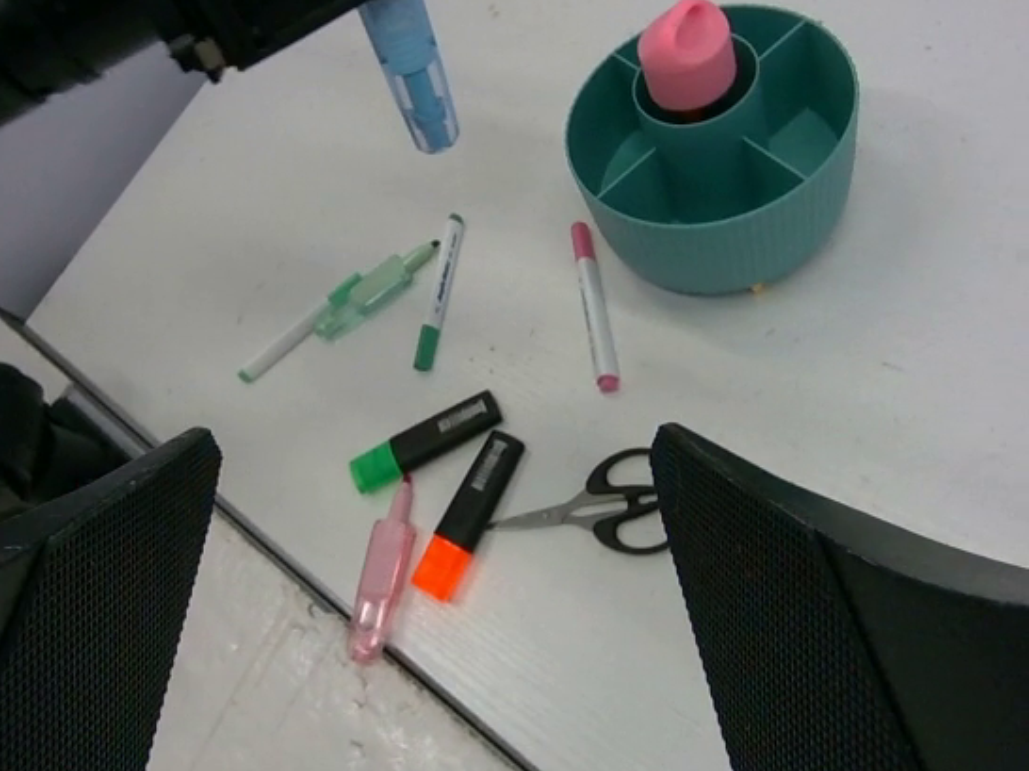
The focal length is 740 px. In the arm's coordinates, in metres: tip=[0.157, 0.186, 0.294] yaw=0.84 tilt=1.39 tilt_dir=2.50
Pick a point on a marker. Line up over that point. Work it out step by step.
Marker: at (583, 242)
Spot straight below the gripper: (681, 613)
Offset right in the picture: about -0.027 m
Offset up in the picture: about 0.234 m
Picture right, in the arm's axes = (cos(yaw), sin(yaw)) = (cos(0.84), sin(0.84)) = (0.667, 0.745)
Picture up, in the arm's axes = (-sin(yaw), cos(yaw)) = (-0.745, 0.667)
Move = offset right * picture right + offset up * picture up = -0.027 * (0.667, 0.745) + 0.234 * (-0.745, 0.667) = (-0.192, 0.136) m
Target = tip + move = (0.157, 0.186) + (-0.192, 0.136) = (-0.035, 0.322) m
Distance to move = sqrt((-0.192)^2 + 0.136^2) = 0.235 m
Lined up before the move (within 0.02 m)? 0.235 >= 0.02, so no
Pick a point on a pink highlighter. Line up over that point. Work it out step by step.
Pink highlighter: at (391, 545)
Spot straight below the gripper: (681, 613)
Offset right in the picture: about -0.162 m
Offset up in the picture: about 0.048 m
Picture right, in the arm's axes = (cos(yaw), sin(yaw)) = (cos(0.84), sin(0.84)) = (0.667, 0.745)
Picture up, in the arm's axes = (-sin(yaw), cos(yaw)) = (-0.745, 0.667)
Move = offset right * picture right + offset up * picture up = -0.162 * (0.667, 0.745) + 0.048 * (-0.745, 0.667) = (-0.144, -0.089) m
Target = tip + move = (0.157, 0.186) + (-0.144, -0.089) = (0.013, 0.097) m
Distance to move = sqrt((-0.144)^2 + (-0.089)^2) = 0.169 m
Lined up before the move (within 0.02 m)? 0.169 >= 0.02, so no
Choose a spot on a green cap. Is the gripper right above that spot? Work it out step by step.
Green cap: at (374, 468)
Spot straight below the gripper: (681, 613)
Offset right in the picture: about -0.175 m
Offset up in the picture: about 0.097 m
Picture right, in the arm's axes = (cos(yaw), sin(yaw)) = (cos(0.84), sin(0.84)) = (0.667, 0.745)
Picture up, in the arm's axes = (-sin(yaw), cos(yaw)) = (-0.745, 0.667)
Move = offset right * picture right + offset up * picture up = -0.175 * (0.667, 0.745) + 0.097 * (-0.745, 0.667) = (-0.189, -0.066) m
Target = tip + move = (0.157, 0.186) + (-0.189, -0.066) = (-0.032, 0.120) m
Distance to move = sqrt((-0.189)^2 + (-0.066)^2) = 0.200 m
Lined up (within 0.02 m)? 0.200 >= 0.02, so no
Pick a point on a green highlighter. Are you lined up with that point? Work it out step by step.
Green highlighter: at (385, 281)
Spot straight below the gripper: (681, 613)
Offset right in the picture: about -0.174 m
Offset up in the picture: about 0.240 m
Picture right, in the arm's axes = (cos(yaw), sin(yaw)) = (cos(0.84), sin(0.84)) = (0.667, 0.745)
Picture up, in the arm's axes = (-sin(yaw), cos(yaw)) = (-0.745, 0.667)
Move = offset right * picture right + offset up * picture up = -0.174 * (0.667, 0.745) + 0.240 * (-0.745, 0.667) = (-0.295, 0.030) m
Target = tip + move = (0.157, 0.186) + (-0.295, 0.030) = (-0.138, 0.216) m
Distance to move = sqrt((-0.295)^2 + 0.030^2) = 0.297 m
Lined up (within 0.02 m)? 0.297 >= 0.02, so no
